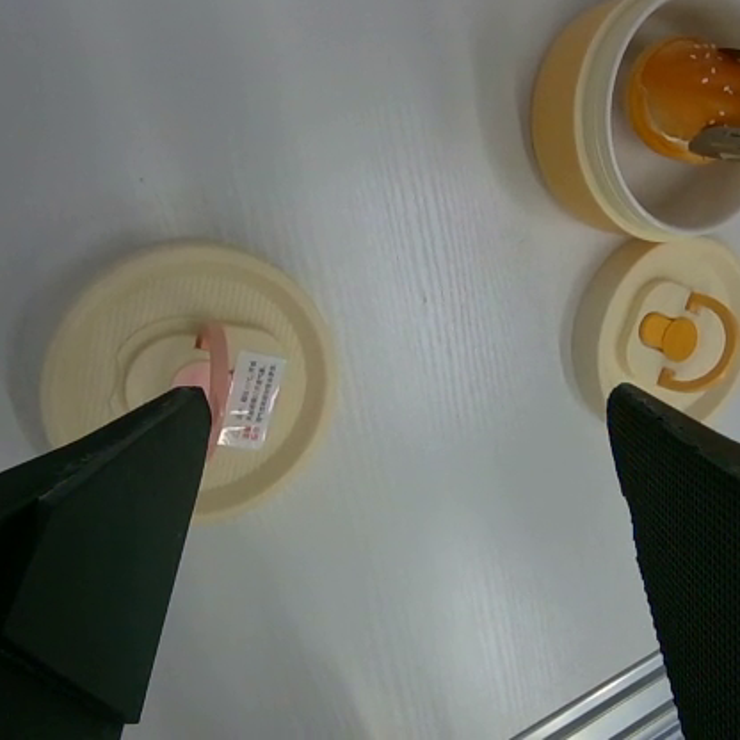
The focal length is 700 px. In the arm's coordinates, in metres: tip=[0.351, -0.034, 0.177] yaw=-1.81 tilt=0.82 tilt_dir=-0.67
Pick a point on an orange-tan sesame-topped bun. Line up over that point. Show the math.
Orange-tan sesame-topped bun: at (685, 89)
Going straight down, the gripper lands at: (261, 317)
Offset right in the image ≈ 0.176 m
Offset up in the image ≈ 0.092 m
Image right, in the arm's axes = (cos(yaw), sin(yaw)) = (cos(-1.81), sin(-1.81)) = (-0.237, -0.972)
Image up, in the arm's axes = (-sin(yaw), cos(yaw)) = (0.972, -0.237)
Move = offset right × image right + offset up × image up = 0.176 × (-0.237, -0.972) + 0.092 × (0.972, -0.237) = (0.048, -0.193) m
Goal = tip + move = (0.351, -0.034) + (0.048, -0.193) = (0.399, -0.227) m
Length of the move = √(0.048² + (-0.193)²) = 0.199 m
Lined up before moving (within 0.02 m)? 0.199 ≥ 0.02, so no
